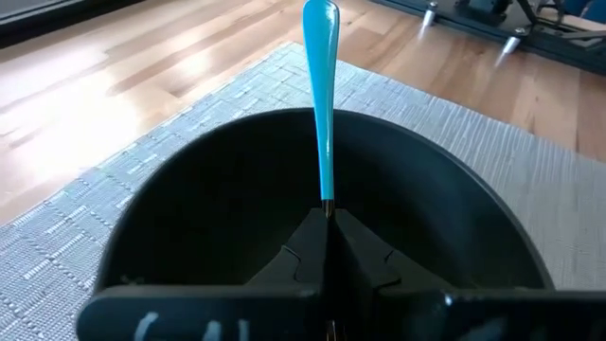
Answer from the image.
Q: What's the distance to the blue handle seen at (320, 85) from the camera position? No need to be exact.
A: 13 cm
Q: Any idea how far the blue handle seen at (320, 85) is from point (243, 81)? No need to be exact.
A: 19 cm
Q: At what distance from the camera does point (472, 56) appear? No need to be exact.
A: 37 cm
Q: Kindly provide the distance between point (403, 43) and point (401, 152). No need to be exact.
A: 28 cm
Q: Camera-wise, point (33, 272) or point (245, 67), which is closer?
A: point (33, 272)
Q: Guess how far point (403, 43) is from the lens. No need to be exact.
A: 38 cm
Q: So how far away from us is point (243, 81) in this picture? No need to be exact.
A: 29 cm
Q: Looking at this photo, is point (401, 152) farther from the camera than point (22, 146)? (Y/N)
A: N
